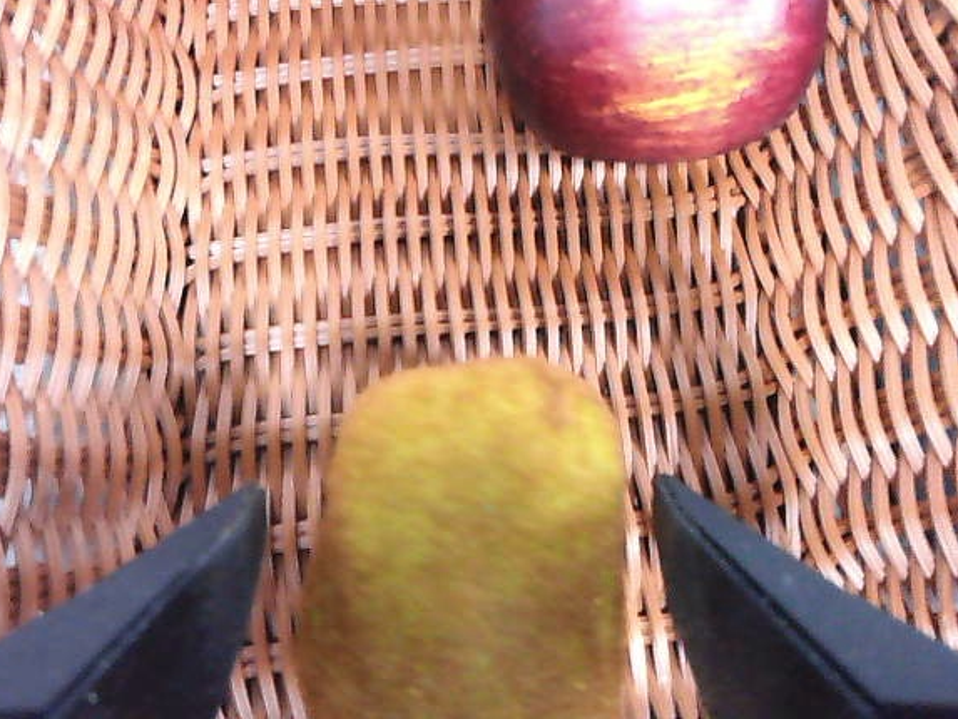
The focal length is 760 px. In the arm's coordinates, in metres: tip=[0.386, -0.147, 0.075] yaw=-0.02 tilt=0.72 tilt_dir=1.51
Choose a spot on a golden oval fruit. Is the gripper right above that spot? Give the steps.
Golden oval fruit: at (468, 545)
Going straight down, the gripper lands at: (468, 501)
Offset right in the image ≈ -0.001 m
Offset up in the image ≈ -0.008 m
Image right, in the arm's axes = (cos(yaw), sin(yaw)) = (cos(-0.02), sin(-0.02)) = (1.000, -0.020)
Image up, in the arm's axes = (-sin(yaw), cos(yaw)) = (0.020, 1.000)
Move = offset right * image right + offset up * image up = -0.001 * (1.000, -0.020) + (-0.008) * (0.020, 1.000) = (-0.001, -0.008) m
New position = tip + move = (0.386, -0.147) + (-0.001, -0.008) = (0.385, -0.155) m
Length of the move = sqrt((-0.001)^2 + (-0.008)^2) = 0.008 m
Lined up (within 0.02 m)? 0.008 < 0.02, so yes
